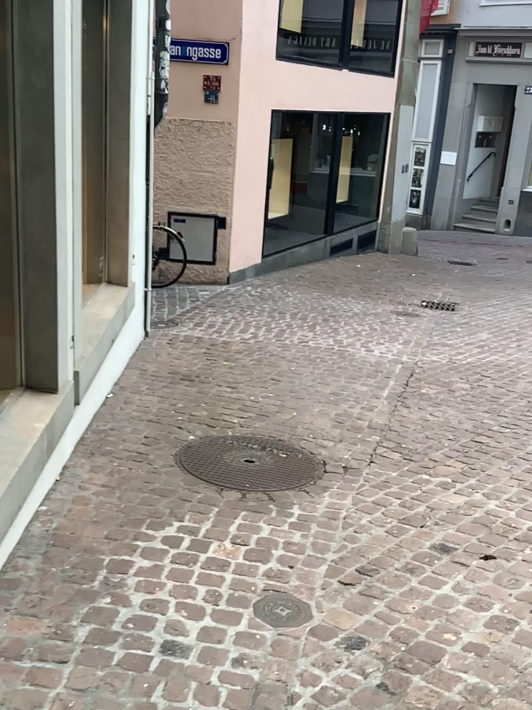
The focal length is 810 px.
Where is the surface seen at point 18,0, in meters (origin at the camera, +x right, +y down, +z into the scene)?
(-0.93, -1.33, 3.04)

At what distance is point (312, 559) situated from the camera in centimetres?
302

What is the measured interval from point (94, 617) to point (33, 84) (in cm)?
198

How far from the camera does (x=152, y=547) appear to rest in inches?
118

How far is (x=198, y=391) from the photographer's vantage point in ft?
16.1

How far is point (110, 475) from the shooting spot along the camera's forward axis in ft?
11.9

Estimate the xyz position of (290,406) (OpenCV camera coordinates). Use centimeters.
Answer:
(14, 30, 481)

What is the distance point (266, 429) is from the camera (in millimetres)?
4401

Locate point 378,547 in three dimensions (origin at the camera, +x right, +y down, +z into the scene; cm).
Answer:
(43, 74, 313)

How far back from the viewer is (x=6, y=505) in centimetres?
269

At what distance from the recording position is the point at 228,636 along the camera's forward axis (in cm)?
250

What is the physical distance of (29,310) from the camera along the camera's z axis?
134 inches

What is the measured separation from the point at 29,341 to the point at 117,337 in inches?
56.3

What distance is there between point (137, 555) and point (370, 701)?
106cm

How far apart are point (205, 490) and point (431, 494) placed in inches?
39.6

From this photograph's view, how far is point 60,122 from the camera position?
3280 mm
